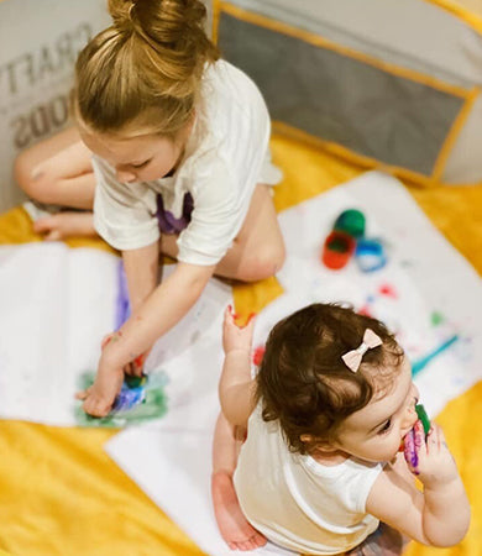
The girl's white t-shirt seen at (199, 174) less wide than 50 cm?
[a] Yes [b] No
a

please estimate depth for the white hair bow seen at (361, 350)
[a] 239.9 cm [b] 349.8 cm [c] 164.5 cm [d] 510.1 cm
c

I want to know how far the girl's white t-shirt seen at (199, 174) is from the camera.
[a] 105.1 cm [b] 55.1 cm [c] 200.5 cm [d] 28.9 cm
c

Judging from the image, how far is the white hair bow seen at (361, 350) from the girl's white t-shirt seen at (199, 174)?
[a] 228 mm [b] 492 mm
b

